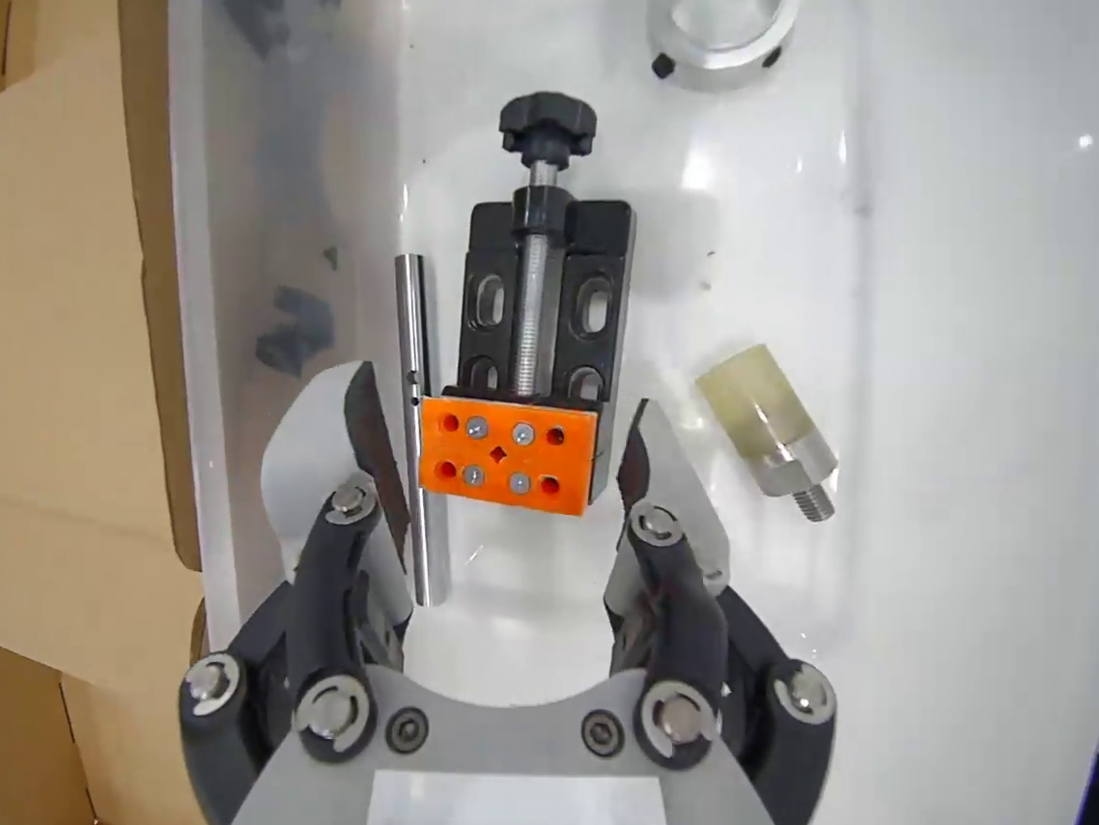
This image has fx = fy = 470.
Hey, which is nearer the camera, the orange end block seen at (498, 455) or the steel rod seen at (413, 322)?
The orange end block is the nearer one.
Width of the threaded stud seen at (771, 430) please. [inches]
It's about 1.0 inches across.
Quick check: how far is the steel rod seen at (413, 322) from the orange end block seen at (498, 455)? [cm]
Looks like 7.6 centimetres.
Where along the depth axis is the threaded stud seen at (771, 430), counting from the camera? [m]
The camera is 0.145 metres from the threaded stud seen at (771, 430).
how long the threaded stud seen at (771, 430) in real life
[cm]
Maybe 6.2 centimetres.
